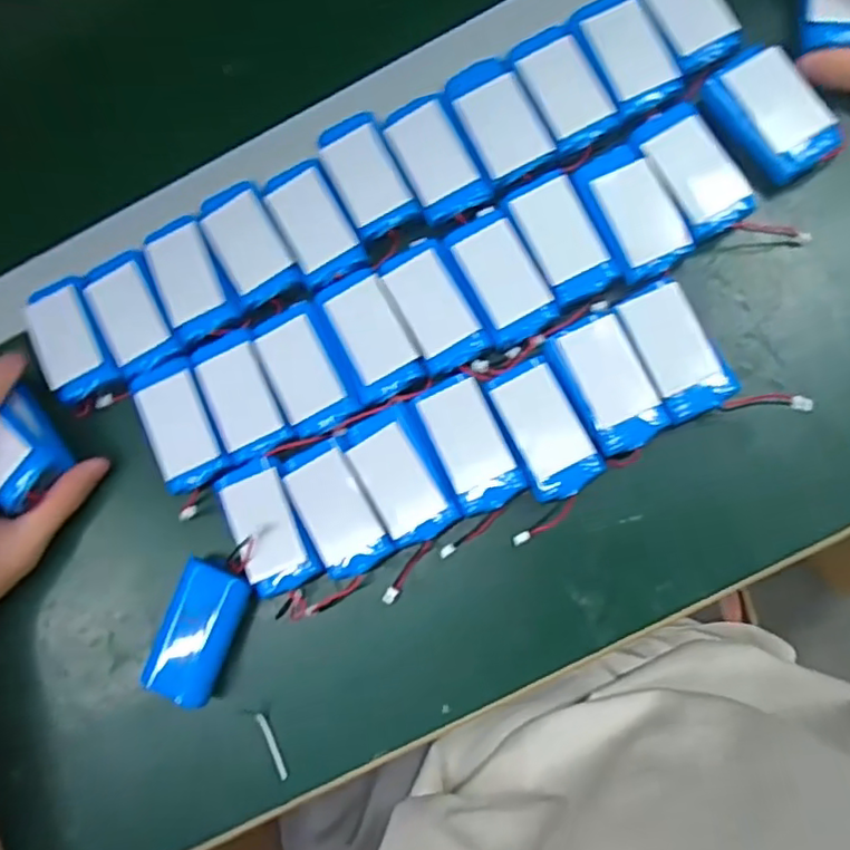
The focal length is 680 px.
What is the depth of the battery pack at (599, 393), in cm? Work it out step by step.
Edge pixels: (574, 324), (643, 446)
True size ≈ 6.9 cm
Size in the image = √((643 - 574)² + (446 - 324)²) = 140 px
Depth = focal length · true size / size in the image = 680 · 6.9 / 140 = 33.5 cm
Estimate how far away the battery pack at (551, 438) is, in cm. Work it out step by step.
Edge pixels: (508, 370), (577, 493)
True size ≈ 7.0 cm
Size in the image = √((577 - 508)² + (493 - 370)²) = 141 px
Depth = focal length · true size / size in the image = 680 · 7.0 / 141 = 33.8 cm
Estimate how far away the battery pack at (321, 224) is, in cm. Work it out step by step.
Edge pixels: (286, 171), (341, 277)
True size ≈ 6.4 cm
Size in the image = √((341 - 286)² + (277 - 171)²) = 119 px
Depth = focal length · true size / size in the image = 680 · 6.4 / 119 = 36.6 cm
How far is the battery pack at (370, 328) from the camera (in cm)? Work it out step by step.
Edge pixels: (342, 279), (397, 394)
True size ≈ 6.6 cm
Size in the image = √((397 - 342)² + (394 - 279)²) = 127 px
Depth = focal length · true size / size in the image = 680 · 6.6 / 127 = 35.3 cm
